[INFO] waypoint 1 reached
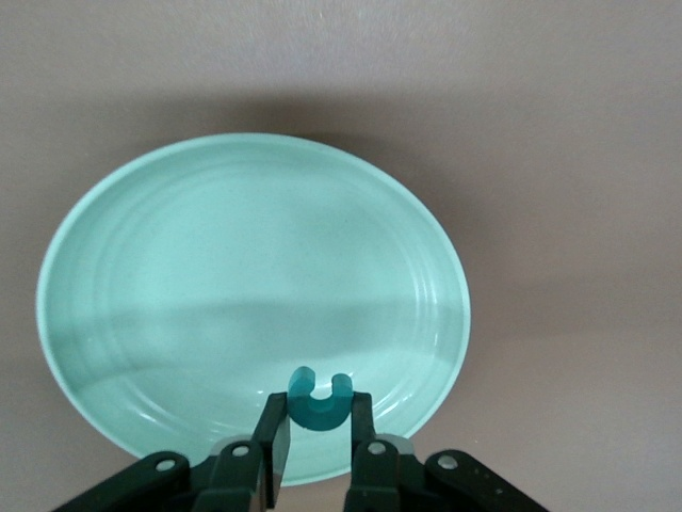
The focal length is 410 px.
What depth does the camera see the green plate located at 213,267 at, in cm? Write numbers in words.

Twenty centimetres

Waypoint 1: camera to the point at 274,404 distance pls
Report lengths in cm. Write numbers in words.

Fifteen centimetres

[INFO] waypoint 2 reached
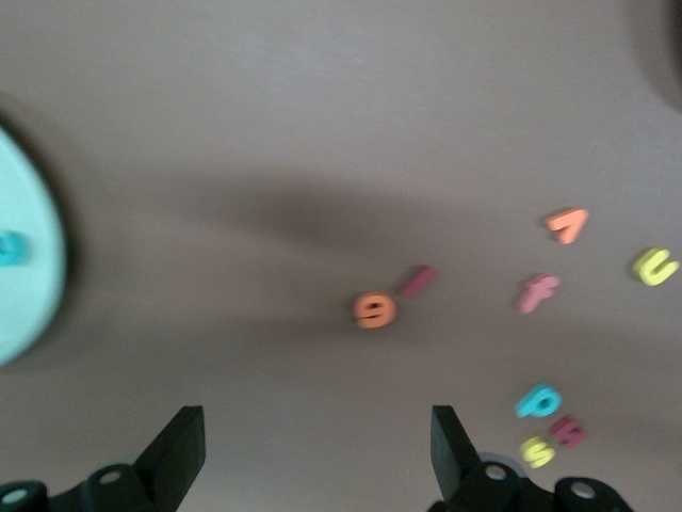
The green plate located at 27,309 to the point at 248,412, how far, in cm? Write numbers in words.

Seventeen centimetres

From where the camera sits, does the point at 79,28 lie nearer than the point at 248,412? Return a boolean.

True

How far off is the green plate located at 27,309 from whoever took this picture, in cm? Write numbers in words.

Twenty-seven centimetres

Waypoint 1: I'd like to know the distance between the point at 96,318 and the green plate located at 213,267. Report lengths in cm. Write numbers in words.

Six centimetres

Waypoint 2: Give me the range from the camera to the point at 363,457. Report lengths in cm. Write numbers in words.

Thirty-four centimetres

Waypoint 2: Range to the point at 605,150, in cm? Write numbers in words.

Twenty-eight centimetres

